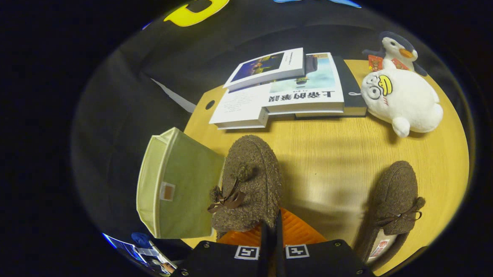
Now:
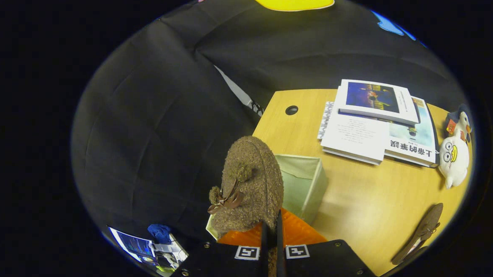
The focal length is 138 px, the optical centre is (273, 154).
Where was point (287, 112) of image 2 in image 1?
[207, 107]
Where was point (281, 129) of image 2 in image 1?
[200, 123]
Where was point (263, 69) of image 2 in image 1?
[189, 75]
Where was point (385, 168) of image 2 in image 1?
[282, 131]
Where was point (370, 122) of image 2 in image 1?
[253, 89]
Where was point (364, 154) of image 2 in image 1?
[240, 119]
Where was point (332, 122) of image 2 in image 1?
[222, 101]
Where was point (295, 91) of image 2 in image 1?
[216, 88]
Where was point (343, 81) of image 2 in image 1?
[240, 64]
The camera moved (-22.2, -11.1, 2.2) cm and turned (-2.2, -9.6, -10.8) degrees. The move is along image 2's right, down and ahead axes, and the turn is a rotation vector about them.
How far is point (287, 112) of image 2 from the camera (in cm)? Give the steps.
Match in image 1: (207, 107)
Lens distortion: too large to triangulate
Estimated depth ≈ 56.3 cm
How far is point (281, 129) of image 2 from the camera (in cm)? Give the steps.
Match in image 1: (200, 123)
Lens distortion: too large to triangulate
Estimated depth ≈ 54.1 cm
